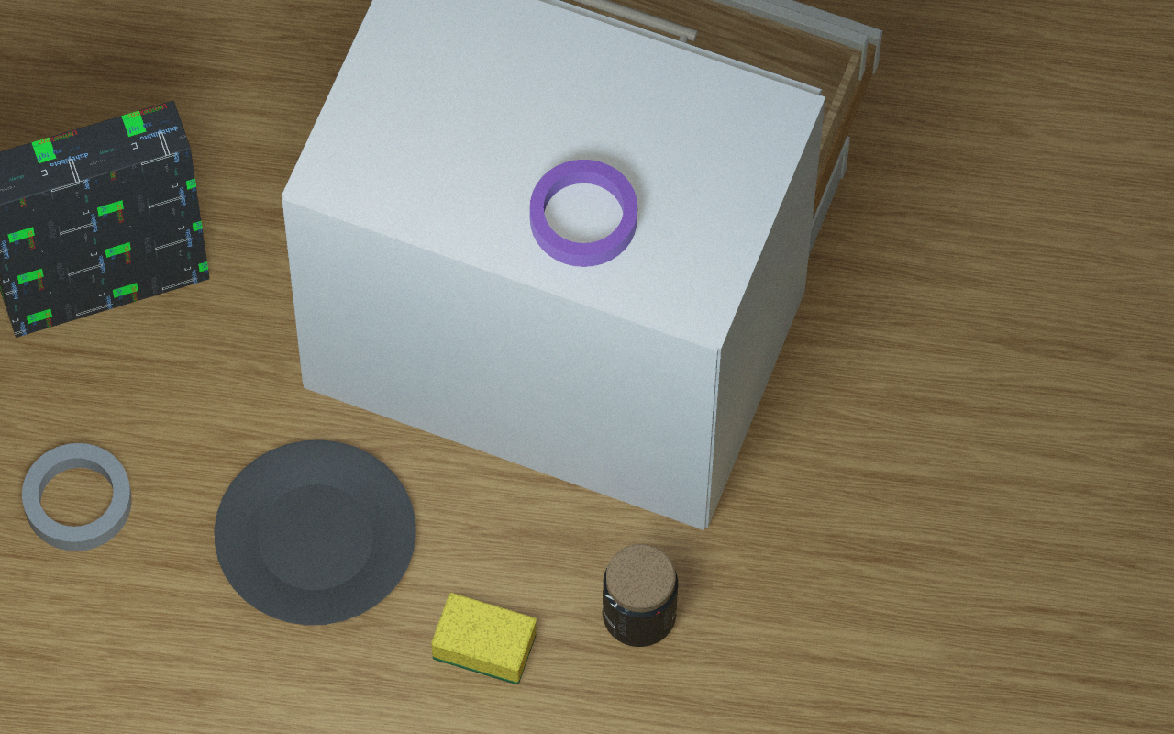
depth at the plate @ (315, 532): 487 cm.
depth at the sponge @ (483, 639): 478 cm.
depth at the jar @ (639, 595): 474 cm.
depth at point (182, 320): 498 cm.
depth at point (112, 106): 509 cm.
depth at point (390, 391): 487 cm.
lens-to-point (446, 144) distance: 459 cm.
